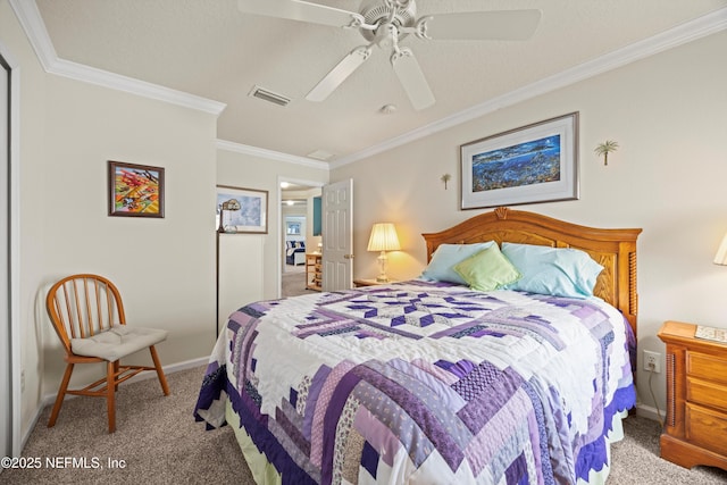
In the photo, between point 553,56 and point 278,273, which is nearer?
point 553,56

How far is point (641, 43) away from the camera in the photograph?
1976 millimetres

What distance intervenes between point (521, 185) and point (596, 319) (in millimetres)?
1331

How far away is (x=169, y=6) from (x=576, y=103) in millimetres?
2777

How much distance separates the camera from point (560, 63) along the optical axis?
2.21 meters

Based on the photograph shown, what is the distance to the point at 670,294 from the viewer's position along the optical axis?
191 centimetres

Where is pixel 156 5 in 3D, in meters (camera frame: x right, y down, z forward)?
(-1.13, -1.30, 1.67)

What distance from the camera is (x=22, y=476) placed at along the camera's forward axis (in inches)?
58.6

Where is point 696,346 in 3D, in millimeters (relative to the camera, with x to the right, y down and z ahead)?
(1641, 514, 1500)

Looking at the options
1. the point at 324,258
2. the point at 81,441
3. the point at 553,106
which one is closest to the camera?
the point at 81,441

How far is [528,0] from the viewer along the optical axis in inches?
64.6

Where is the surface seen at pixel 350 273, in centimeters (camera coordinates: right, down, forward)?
(-19, 44, 435)

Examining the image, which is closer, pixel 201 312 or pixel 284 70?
pixel 284 70

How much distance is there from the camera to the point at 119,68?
227 centimetres

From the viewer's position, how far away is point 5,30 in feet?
4.94

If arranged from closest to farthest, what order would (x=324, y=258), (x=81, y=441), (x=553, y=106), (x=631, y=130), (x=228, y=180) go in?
(x=81, y=441) → (x=631, y=130) → (x=553, y=106) → (x=228, y=180) → (x=324, y=258)

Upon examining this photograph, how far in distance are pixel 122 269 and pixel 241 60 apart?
74.3 inches

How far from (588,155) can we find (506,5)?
125cm

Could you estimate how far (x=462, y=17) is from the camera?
4.44 ft

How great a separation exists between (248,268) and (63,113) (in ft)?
6.20

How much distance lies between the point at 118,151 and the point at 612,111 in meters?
3.75

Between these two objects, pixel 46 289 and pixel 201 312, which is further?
pixel 201 312

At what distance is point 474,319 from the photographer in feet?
4.85
